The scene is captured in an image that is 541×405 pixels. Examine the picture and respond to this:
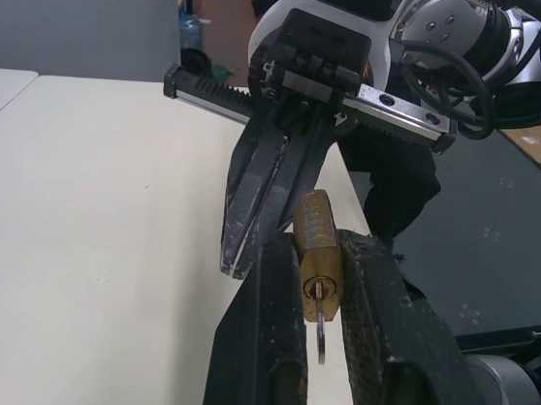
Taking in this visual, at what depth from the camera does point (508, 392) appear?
327 millimetres

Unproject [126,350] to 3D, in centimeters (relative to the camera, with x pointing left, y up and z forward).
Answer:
(8.6, -8.8, 22.9)

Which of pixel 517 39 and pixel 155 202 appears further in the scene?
pixel 155 202

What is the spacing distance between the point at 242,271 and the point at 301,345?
54mm

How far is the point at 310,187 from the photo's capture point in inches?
5.18

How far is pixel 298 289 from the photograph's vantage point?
0.232 ft

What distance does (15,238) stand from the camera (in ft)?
0.95

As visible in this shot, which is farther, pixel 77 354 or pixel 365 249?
pixel 77 354

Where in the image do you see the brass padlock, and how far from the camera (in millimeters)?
(318, 262), 88 millimeters

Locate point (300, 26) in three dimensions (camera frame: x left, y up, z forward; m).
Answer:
(-0.011, 0.064, 0.139)

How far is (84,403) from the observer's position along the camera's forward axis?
204 mm

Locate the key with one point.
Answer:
(320, 341)

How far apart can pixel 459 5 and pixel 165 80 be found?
187mm

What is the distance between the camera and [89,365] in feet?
0.72

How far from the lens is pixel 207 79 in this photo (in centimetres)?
16.1

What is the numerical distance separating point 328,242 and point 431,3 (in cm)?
21.0

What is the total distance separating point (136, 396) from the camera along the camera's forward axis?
0.21m

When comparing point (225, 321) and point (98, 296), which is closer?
point (225, 321)

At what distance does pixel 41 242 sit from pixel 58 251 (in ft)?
0.06
